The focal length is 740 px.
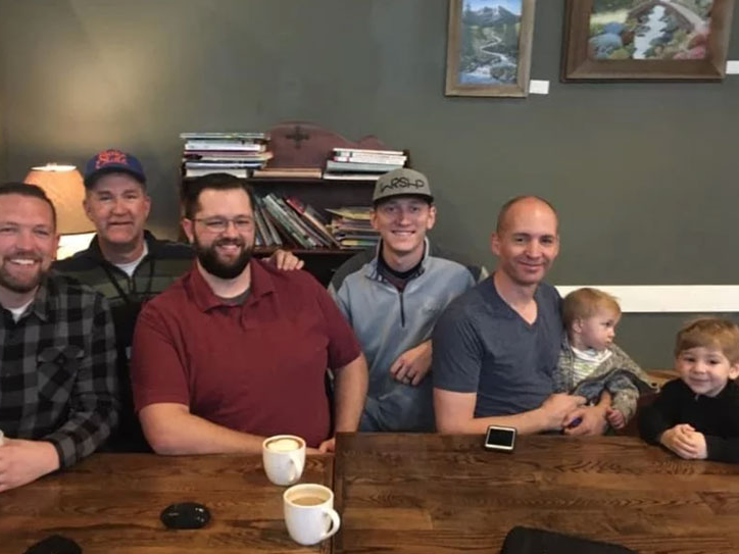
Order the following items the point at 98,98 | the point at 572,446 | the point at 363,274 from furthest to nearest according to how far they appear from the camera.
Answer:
the point at 98,98, the point at 363,274, the point at 572,446

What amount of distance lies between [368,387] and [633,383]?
2.37ft

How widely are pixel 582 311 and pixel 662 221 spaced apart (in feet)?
5.39

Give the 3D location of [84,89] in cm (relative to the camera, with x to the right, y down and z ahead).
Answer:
(-119, -78, 305)

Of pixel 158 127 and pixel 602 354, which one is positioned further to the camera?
pixel 158 127

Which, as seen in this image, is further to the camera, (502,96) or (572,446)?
(502,96)

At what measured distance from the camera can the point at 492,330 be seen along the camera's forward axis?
1.78 metres

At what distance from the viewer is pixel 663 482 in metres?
1.35

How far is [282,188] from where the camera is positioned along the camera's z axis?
10.1 ft

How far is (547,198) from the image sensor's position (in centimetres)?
330

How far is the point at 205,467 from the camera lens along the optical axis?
135 centimetres

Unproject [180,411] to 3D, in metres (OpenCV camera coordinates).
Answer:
(-0.40, 0.29, 1.56)

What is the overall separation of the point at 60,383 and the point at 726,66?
2972 mm

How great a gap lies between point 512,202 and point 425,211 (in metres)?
0.39

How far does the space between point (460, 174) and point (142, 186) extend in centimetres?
152

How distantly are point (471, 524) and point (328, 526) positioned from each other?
238 mm

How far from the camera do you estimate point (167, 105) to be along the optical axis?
309 cm

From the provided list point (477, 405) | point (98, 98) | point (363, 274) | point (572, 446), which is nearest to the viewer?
point (572, 446)

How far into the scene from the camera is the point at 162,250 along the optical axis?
216 cm

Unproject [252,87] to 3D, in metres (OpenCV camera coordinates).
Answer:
(-0.49, -0.80, 3.10)

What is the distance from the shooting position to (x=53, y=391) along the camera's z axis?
59.6 inches

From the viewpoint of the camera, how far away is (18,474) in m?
1.24

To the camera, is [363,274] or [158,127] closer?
[363,274]
